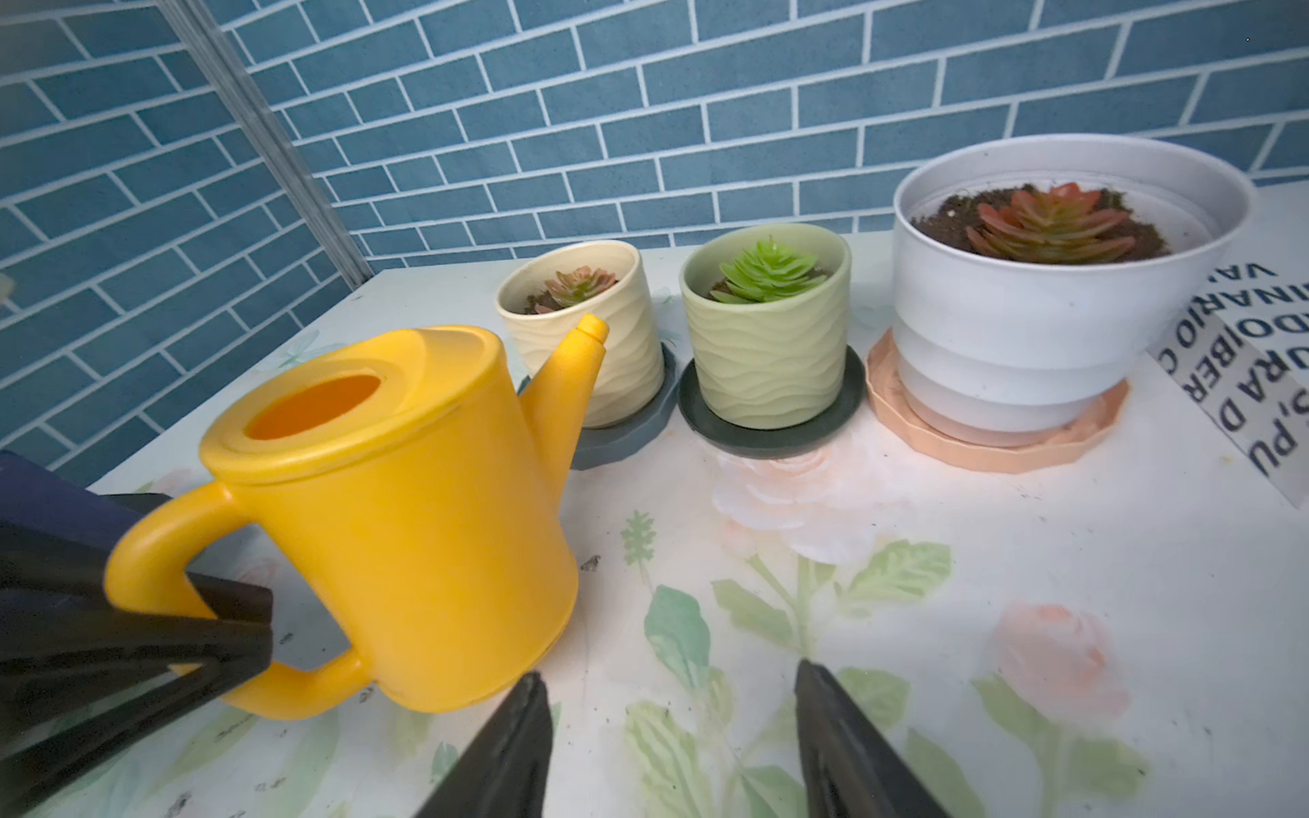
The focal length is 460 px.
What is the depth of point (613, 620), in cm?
25.1
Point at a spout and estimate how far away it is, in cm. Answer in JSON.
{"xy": [556, 396], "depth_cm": 20.6}
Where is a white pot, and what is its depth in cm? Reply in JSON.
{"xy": [1016, 339], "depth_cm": 20.5}
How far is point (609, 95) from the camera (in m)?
0.52
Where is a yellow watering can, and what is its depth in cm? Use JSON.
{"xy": [397, 470], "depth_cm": 13.7}
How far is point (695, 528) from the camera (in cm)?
28.2
